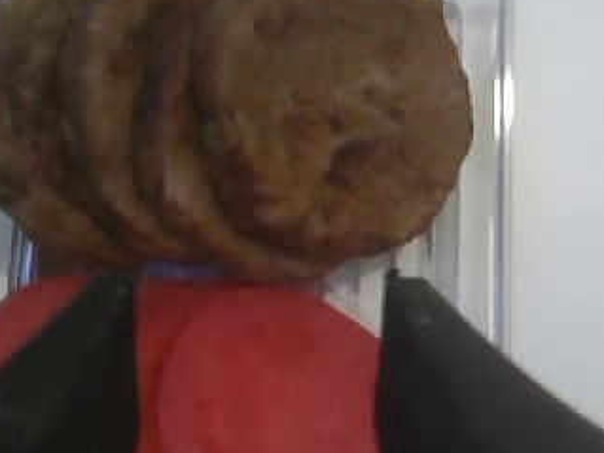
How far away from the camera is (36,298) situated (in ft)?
0.787

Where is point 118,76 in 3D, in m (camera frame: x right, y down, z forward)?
(-0.048, -0.039, 0.237)

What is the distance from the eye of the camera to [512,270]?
11.49 inches

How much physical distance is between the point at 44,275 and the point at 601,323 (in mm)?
167

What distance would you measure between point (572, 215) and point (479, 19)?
0.068 meters

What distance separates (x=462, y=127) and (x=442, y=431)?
19.3 cm

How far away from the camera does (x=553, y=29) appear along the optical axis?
0.299 metres

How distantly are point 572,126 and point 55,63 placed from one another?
0.161 m

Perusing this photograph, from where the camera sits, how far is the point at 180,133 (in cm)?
23.5

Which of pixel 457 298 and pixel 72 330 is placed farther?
pixel 457 298

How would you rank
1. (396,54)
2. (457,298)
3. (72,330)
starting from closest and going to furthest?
(72,330)
(396,54)
(457,298)

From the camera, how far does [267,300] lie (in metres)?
0.266

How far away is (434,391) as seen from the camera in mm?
92

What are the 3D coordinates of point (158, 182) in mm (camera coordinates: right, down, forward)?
(-37, -11, 234)

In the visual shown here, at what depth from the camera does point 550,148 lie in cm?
29.5

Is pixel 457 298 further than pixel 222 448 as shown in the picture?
Yes

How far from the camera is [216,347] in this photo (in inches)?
9.85
